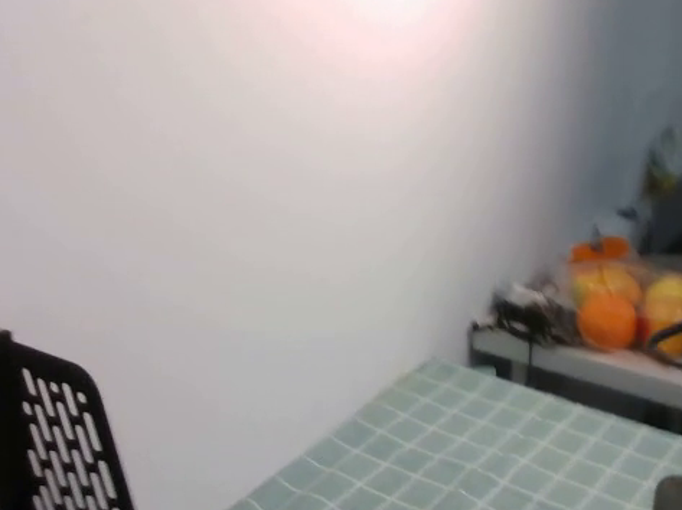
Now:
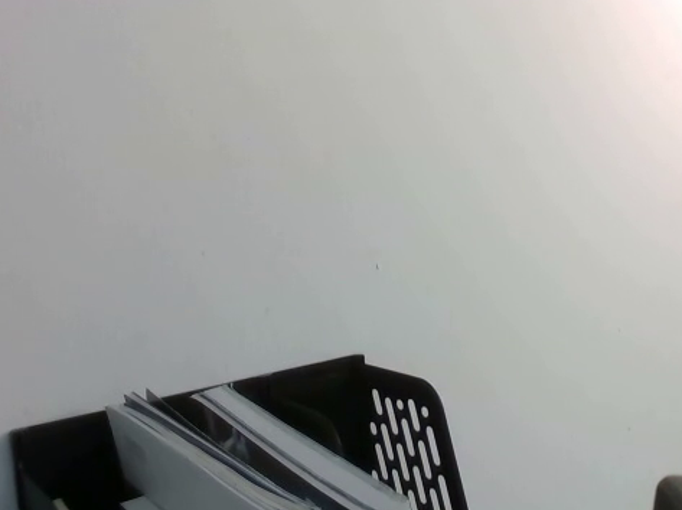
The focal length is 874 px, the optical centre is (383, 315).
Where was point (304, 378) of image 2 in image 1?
out of view
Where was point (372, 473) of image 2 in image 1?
[28, 454]
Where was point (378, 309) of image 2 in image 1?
[27, 276]
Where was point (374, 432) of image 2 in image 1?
[27, 412]
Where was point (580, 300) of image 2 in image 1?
[255, 242]
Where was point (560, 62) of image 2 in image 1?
out of view
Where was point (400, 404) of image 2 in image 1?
[54, 386]
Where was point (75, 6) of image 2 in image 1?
out of view
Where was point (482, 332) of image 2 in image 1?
[151, 286]
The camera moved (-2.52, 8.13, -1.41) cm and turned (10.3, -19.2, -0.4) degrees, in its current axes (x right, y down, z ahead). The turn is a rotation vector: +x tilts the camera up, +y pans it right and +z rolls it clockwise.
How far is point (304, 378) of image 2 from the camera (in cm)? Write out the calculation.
Match in image 1: out of view, so can't triangulate
Depth ≈ 54.2 cm
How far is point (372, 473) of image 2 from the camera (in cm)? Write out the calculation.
Match in image 1: (28, 454)
Lens distortion: small
Corrected for the turn = (28, 454) rotated by (-10.3, 19.2, 0.4) degrees = (330, 604)
Parallax in y = 604 - 473 = 131 px
Pixels from centre = 604 - 315 = 289 px
Depth = (focal length · move down - pixels from centre · move ahead) / parallax = (874 · 8.13 - 289 · (-1.41)) / 131 = (7105.62 - (-407.49)) / 131 = 7513.11 / 131 = 57.4 cm
